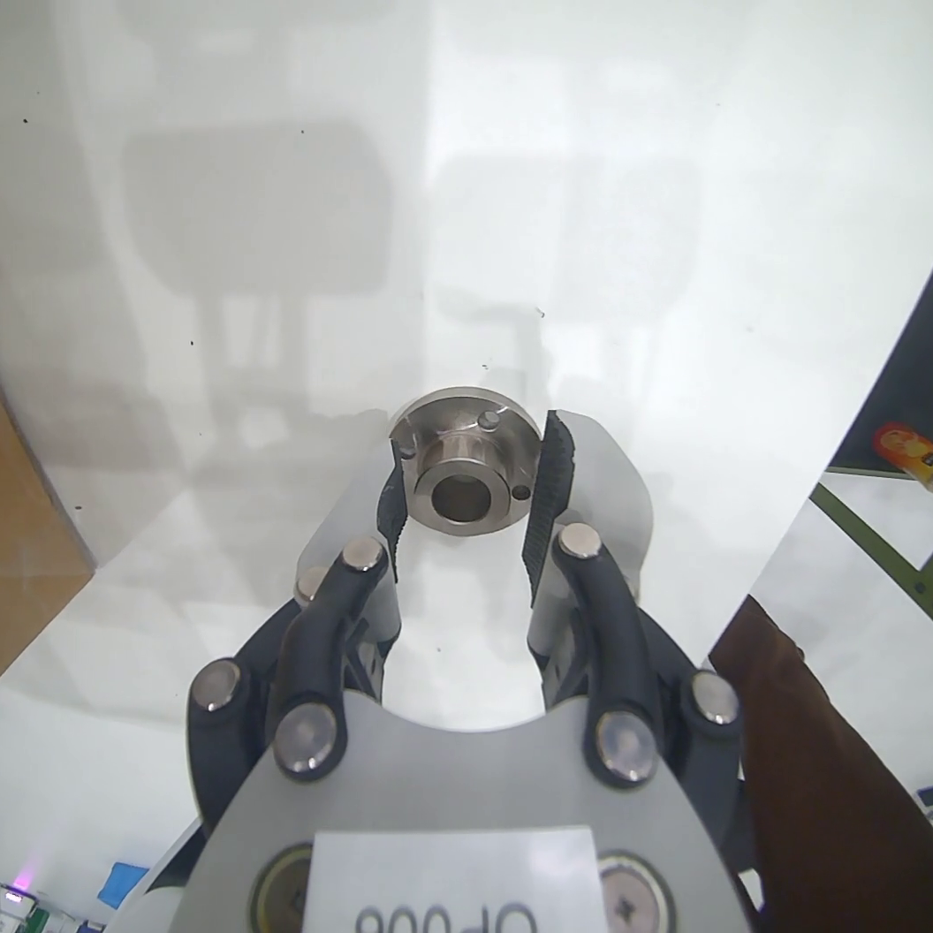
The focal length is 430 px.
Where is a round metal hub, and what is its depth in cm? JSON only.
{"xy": [463, 486], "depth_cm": 12.6}
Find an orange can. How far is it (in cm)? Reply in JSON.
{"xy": [919, 456], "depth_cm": 58.7}
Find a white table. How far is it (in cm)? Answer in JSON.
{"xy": [545, 221], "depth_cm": 11.0}
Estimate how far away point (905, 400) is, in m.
0.609
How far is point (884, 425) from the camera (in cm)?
63.1
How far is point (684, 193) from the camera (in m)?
0.104
